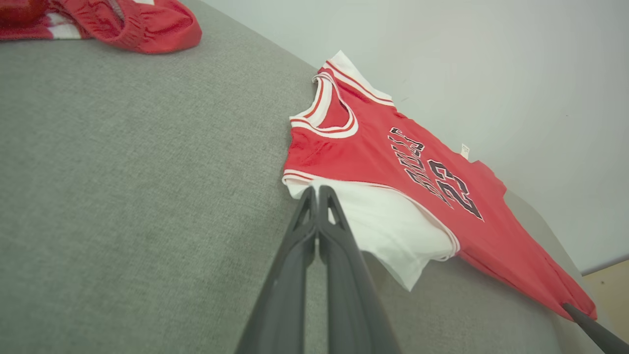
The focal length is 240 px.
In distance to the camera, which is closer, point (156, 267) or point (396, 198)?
point (156, 267)

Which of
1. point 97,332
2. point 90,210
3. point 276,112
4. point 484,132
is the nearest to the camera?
point 97,332

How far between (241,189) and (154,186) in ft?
0.19

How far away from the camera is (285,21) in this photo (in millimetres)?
525

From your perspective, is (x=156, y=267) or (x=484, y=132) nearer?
(x=156, y=267)

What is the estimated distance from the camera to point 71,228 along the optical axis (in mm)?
127

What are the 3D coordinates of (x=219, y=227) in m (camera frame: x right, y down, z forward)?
(-0.065, 0.027, 0.165)

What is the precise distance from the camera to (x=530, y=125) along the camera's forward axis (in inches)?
24.63

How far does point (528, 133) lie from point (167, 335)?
879 mm

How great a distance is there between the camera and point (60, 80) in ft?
0.55

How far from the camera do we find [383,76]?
58.4 cm

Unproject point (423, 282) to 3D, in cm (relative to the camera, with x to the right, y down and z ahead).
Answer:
(10.3, 8.8, 22.2)

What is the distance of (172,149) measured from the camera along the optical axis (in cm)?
17.9

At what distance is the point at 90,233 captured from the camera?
0.13 m

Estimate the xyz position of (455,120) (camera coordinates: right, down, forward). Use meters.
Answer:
(0.381, -0.183, 0.639)

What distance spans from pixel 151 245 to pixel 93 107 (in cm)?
11.6

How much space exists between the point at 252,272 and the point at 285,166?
0.311ft

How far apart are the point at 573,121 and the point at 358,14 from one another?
64.1 centimetres

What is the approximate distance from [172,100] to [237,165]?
0.08 metres

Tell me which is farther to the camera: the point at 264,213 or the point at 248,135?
the point at 248,135

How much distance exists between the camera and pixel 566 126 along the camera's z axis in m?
0.62

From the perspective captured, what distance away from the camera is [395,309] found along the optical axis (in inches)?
7.61

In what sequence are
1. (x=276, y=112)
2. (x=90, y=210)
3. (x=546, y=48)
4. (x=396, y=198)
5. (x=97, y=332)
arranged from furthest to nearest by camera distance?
(x=546, y=48) > (x=276, y=112) > (x=396, y=198) > (x=90, y=210) > (x=97, y=332)
